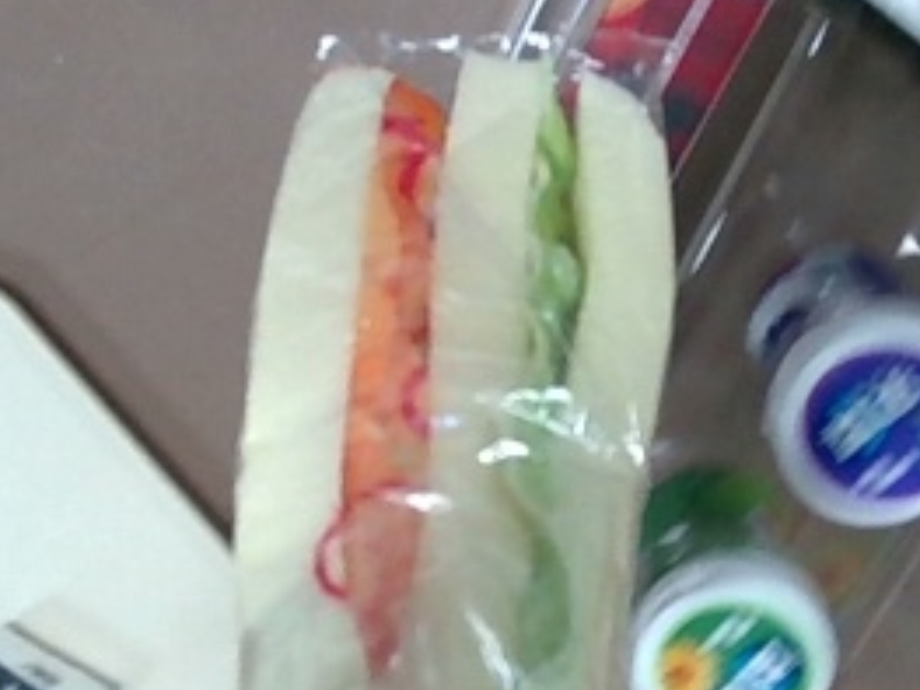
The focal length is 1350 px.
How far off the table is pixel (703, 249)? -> It's 2.3 cm up.
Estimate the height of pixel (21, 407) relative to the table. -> It's 0.0 cm up.
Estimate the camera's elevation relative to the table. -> The camera is at 49.3 cm.
